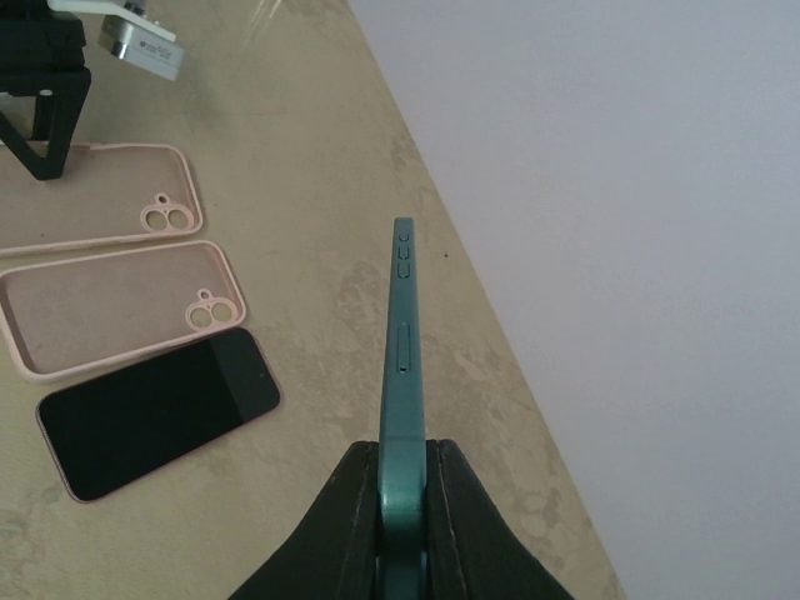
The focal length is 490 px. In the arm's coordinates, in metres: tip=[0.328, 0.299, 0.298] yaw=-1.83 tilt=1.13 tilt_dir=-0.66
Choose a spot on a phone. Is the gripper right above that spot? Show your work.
Phone: at (113, 428)
Spot straight below the gripper: (101, 539)
Error right in the picture ≈ -0.012 m (measured parallel to the ground, though from here the point appears right of the landing spot)
Error up in the picture ≈ 0.062 m
Picture right, in the arm's axes = (cos(yaw), sin(yaw)) = (cos(-1.83), sin(-1.83)) = (-0.256, -0.967)
Picture up, in the arm's axes = (-sin(yaw), cos(yaw)) = (0.967, -0.256)
Move = error right × picture right + error up × picture up = -0.012 × (-0.256, -0.967) + 0.062 × (0.967, -0.256) = (0.063, -0.004) m
Goal = tip + move = (0.328, 0.299) + (0.063, -0.004) = (0.391, 0.295) m
Distance to move = √(0.063² + (-0.004)²) = 0.063 m
Lined up (within 0.02 m)? 0.063 ≥ 0.02, so no
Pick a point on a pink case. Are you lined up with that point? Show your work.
Pink case: at (76, 315)
Spot straight below the gripper: (101, 539)
Error right in the picture ≈ -0.052 m
Error up in the picture ≈ 0.130 m
Picture right, in the arm's axes = (cos(yaw), sin(yaw)) = (cos(-1.83), sin(-1.83)) = (-0.256, -0.967)
Picture up, in the arm's axes = (-sin(yaw), cos(yaw)) = (0.967, -0.256)
Move = error right × picture right + error up × picture up = -0.052 × (-0.256, -0.967) + 0.130 × (0.967, -0.256) = (0.139, 0.017) m
Goal = tip + move = (0.328, 0.299) + (0.139, 0.017) = (0.467, 0.316) m
Distance to move = √(0.139² + 0.017²) = 0.140 m
Lined up (within 0.02 m)? 0.140 ≥ 0.02, so no
